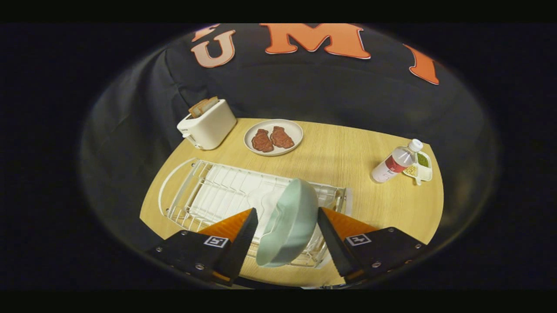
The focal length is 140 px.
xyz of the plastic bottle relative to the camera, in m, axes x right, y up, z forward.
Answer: 0.251, 0.007, 0.224
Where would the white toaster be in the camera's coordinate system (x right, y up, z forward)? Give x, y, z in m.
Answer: -0.244, 0.119, 0.399
